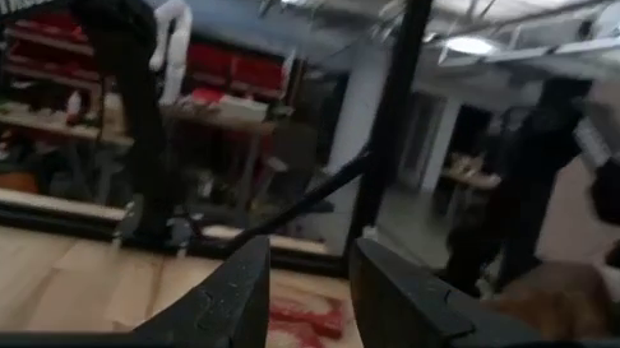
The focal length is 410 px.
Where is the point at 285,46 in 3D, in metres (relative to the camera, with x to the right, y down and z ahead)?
(-0.258, -1.284, 4.186)

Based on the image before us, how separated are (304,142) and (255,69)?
758 mm

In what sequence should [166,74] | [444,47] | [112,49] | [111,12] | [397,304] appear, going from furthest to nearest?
[444,47] → [166,74] → [112,49] → [111,12] → [397,304]

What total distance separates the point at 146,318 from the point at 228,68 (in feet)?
10.66

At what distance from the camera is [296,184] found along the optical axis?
11.495 feet

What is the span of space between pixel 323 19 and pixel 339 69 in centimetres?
51.5

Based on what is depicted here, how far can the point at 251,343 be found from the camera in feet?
0.25

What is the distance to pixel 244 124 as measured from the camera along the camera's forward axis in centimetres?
255.8

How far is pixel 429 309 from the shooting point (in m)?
0.07

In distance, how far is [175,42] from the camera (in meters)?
2.45

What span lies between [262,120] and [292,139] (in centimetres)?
90.4

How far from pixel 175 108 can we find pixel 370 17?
8.237ft

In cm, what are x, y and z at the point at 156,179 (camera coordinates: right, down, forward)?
(-24.9, 0.8, 65.2)

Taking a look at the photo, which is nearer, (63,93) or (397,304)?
(397,304)

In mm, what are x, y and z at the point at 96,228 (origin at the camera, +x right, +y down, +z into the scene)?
(-361, 92, 667)

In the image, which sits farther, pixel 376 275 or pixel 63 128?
pixel 63 128

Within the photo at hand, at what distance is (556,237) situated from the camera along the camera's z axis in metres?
2.62

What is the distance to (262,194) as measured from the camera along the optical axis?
10.965 ft

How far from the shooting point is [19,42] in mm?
3285

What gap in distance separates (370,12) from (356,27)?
19.9cm

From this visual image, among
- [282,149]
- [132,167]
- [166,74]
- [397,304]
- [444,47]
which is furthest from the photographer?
[444,47]

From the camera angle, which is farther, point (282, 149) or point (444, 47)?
point (444, 47)

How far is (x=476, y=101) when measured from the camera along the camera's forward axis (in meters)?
4.87
